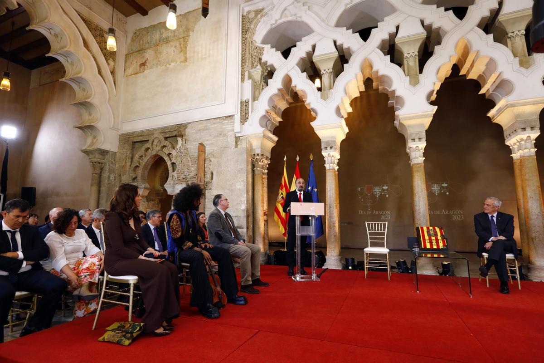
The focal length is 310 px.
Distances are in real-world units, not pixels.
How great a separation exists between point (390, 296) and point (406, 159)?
19.6 ft

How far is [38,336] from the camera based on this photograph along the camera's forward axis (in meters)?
2.46

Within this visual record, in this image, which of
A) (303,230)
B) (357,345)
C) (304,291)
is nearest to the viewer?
(357,345)

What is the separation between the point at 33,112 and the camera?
11406 millimetres

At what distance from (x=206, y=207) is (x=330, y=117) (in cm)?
338

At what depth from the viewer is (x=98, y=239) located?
3.95 m

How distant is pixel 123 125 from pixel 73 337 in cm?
714

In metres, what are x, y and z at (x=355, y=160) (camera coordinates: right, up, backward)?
(2.55, 0.65, -9.35)

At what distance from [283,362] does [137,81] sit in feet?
28.1

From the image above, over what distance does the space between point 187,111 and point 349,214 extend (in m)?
5.47

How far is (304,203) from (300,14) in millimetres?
4559

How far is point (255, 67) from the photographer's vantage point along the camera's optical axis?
7.11 m

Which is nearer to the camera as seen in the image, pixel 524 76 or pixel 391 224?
pixel 524 76

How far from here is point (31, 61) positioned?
11.3 metres

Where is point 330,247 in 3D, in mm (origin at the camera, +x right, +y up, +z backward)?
(1129, -1279, -5914)

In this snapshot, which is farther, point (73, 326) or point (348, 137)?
point (348, 137)

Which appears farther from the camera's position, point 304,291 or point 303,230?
point 303,230

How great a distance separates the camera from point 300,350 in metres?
2.19

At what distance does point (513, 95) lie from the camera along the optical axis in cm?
488

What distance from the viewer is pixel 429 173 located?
8.48m

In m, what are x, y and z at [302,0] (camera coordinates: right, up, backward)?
(0.68, 4.05, -6.84)

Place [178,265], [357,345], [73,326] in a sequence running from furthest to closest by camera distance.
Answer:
[178,265] → [73,326] → [357,345]

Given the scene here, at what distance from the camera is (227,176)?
272 inches
